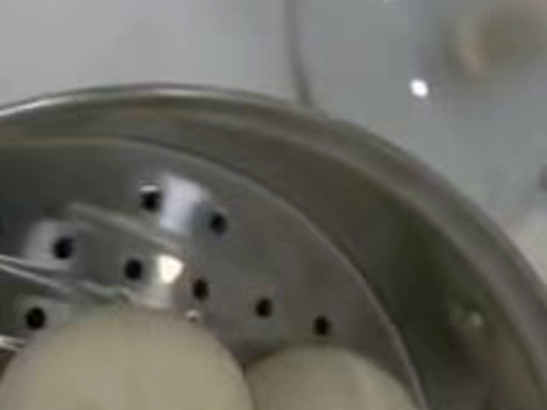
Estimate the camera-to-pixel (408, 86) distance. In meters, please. 0.512
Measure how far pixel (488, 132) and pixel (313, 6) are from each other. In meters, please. 0.134
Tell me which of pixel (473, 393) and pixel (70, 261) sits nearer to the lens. pixel (70, 261)
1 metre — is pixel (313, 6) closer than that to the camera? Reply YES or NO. YES.
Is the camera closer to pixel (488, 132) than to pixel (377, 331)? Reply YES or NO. NO.
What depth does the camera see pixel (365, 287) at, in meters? 0.307
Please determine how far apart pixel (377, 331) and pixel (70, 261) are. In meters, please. 0.114
